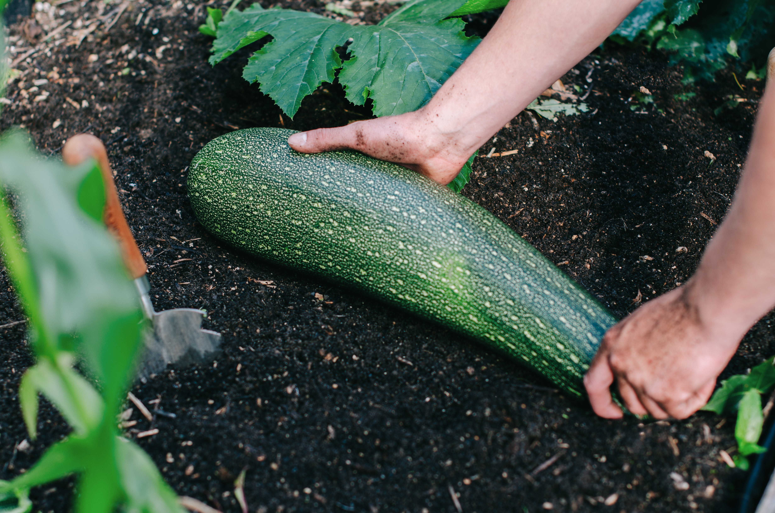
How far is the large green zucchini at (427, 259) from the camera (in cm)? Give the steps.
Edge pixels: (195, 154), (604, 335)
True size ≈ 40.4 cm
Apparent size = sqrt((604 - 195)^2 + (335 - 154)^2) = 447 px
Focal length ≈ 1030 px
Depth = focal length * true size / apparent size = 1030 * 40.4 / 447 = 93.1 cm
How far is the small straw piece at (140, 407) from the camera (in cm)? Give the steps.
Edge pixels: (128, 392), (152, 420)
True size ≈ 3.1 cm
Apparent size = sqrt((152 - 128)^2 + (420 - 392)^2) = 37 px
Depth = focal length * true size / apparent size = 1030 * 3.1 / 37 = 86.3 cm
